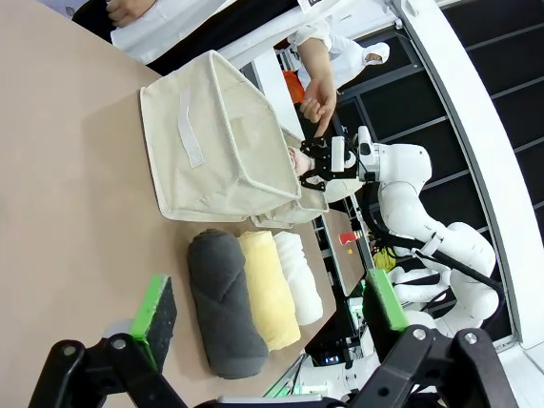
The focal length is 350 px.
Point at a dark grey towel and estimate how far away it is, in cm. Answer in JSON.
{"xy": [223, 305], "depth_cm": 42.9}
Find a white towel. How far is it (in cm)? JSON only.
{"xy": [300, 277], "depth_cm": 73.1}
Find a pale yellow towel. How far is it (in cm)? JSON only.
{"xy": [267, 289], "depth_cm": 57.5}
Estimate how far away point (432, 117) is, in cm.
384.6
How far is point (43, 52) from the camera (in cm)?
33.7
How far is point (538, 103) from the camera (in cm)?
317.6
